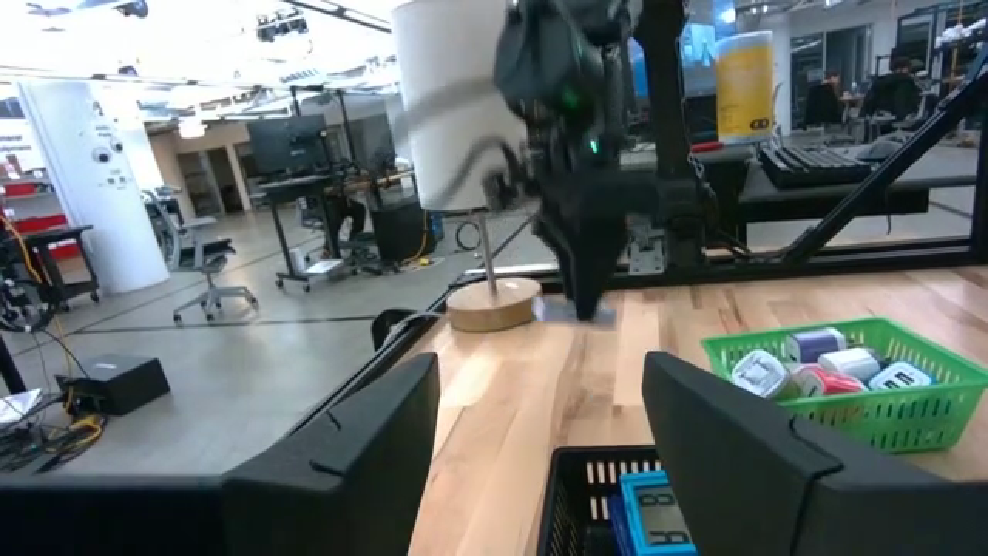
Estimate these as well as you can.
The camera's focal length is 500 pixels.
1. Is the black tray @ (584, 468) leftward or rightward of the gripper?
Right
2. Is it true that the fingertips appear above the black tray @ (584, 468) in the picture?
Yes
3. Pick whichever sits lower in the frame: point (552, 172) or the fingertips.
The fingertips
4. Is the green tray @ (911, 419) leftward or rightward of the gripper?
Right
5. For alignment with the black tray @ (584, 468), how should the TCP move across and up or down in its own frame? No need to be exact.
Right by 4 centimeters, down by 16 centimeters
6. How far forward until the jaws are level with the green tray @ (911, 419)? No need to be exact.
18 centimeters
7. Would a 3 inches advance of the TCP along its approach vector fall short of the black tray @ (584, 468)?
Yes
